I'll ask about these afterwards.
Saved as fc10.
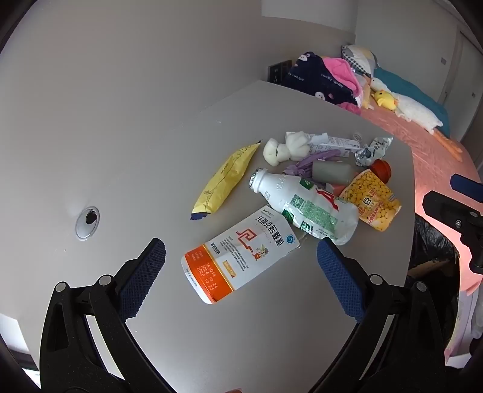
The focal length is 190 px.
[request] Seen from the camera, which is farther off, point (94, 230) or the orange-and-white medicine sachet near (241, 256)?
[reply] point (94, 230)
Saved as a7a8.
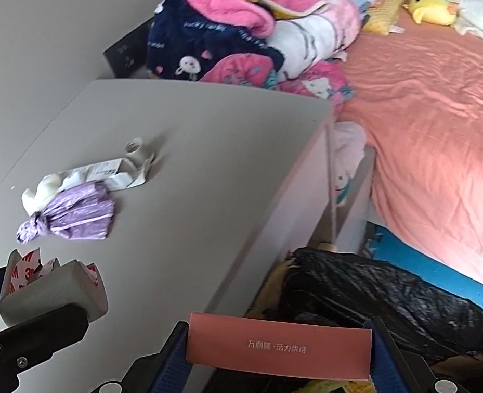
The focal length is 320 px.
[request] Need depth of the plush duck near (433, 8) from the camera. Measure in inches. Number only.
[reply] 37.0
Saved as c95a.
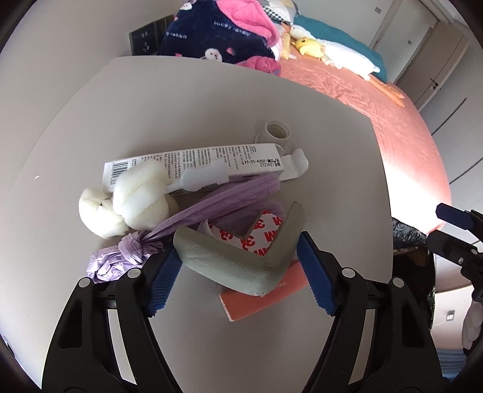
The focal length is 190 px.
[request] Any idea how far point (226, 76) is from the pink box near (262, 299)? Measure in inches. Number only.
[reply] 10.3
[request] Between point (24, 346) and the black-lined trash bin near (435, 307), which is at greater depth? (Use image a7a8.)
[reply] black-lined trash bin near (435, 307)
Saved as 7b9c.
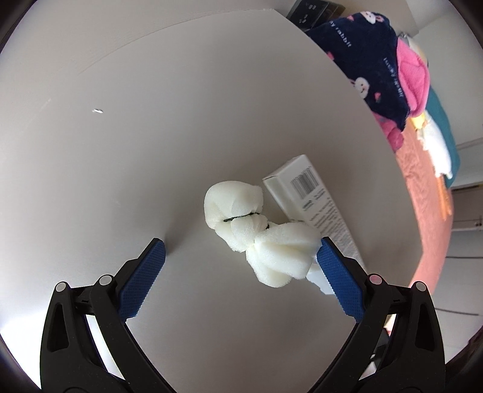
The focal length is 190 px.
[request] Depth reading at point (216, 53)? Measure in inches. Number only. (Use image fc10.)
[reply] 13.0
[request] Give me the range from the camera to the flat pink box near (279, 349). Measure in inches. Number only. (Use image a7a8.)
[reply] 3.8
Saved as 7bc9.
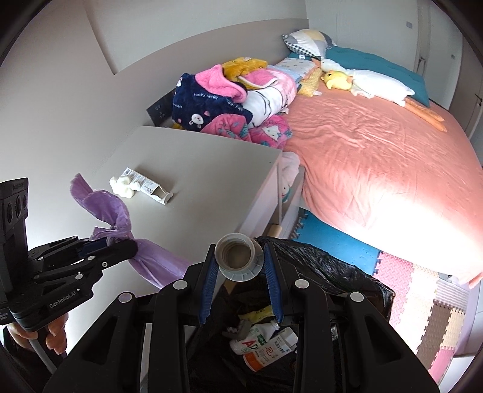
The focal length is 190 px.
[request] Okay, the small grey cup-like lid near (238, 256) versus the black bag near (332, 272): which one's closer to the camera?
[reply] small grey cup-like lid
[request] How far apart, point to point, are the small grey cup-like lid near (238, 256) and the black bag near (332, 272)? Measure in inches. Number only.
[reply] 10.6
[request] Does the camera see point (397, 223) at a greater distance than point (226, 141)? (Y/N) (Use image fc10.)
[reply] N
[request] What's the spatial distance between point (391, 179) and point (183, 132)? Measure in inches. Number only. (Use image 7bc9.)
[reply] 31.2
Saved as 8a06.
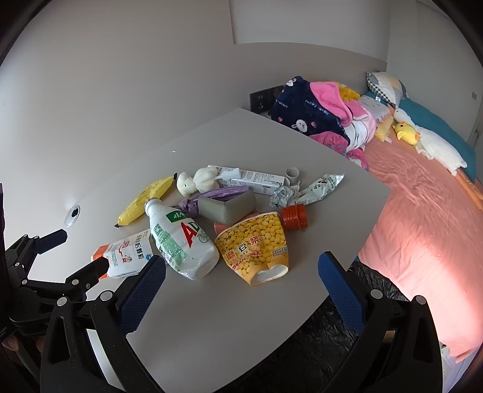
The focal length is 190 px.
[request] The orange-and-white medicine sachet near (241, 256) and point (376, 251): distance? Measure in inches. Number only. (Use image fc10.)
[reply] 7.6
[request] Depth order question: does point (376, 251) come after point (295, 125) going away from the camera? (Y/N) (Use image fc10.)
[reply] N
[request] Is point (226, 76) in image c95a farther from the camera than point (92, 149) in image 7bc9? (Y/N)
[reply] N
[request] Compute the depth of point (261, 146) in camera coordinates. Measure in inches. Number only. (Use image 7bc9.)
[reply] 14.3
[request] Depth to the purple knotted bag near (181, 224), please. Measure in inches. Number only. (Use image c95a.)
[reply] 4.2
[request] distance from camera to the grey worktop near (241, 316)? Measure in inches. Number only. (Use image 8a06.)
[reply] 7.8
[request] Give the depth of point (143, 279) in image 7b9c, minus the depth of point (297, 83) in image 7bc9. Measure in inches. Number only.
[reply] -33.9
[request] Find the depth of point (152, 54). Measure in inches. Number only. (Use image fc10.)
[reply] 8.8
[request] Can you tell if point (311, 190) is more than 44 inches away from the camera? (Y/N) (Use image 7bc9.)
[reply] N
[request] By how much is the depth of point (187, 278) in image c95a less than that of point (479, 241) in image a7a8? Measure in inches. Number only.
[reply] 21.8
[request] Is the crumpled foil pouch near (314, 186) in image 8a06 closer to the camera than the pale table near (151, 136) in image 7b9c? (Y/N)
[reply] N
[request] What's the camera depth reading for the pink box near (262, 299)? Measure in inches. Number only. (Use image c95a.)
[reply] 4.1
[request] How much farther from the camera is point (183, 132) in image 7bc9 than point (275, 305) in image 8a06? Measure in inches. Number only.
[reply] 9.6
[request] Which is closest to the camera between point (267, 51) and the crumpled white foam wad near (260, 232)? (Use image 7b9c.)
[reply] crumpled white foam wad near (260, 232)
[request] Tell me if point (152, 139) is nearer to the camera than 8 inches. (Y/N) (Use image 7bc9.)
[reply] N
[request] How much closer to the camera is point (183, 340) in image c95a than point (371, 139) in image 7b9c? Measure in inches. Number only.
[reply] 3.4
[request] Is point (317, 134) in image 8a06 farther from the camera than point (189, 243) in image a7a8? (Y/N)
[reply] Y
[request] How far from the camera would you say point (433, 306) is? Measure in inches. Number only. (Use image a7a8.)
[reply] 10.9
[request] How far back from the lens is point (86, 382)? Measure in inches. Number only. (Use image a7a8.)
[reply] 8.7
